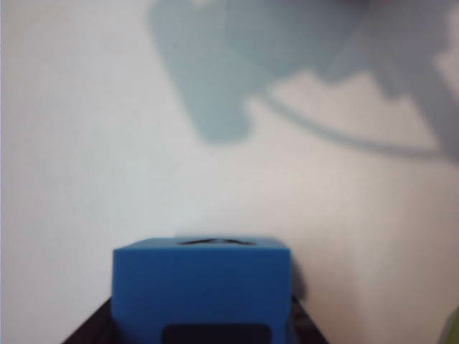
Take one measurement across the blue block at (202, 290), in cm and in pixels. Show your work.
Physical span ≈ 4.8 cm
Opposite edges: (112, 290), (290, 290)
Apparent span = 290 - 112 = 178 px
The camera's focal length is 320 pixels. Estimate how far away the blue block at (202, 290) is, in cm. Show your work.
Distance from the camera = focal length × physical span / apparent span = 320 × 4.8 / 178 = 8.6 cm
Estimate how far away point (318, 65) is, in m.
0.157
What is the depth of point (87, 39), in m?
0.178
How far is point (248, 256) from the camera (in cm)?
9.0
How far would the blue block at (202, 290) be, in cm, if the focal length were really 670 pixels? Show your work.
Distance from the camera = focal length × physical span / apparent span = 670 × 4.8 / 178 = 18.1 cm
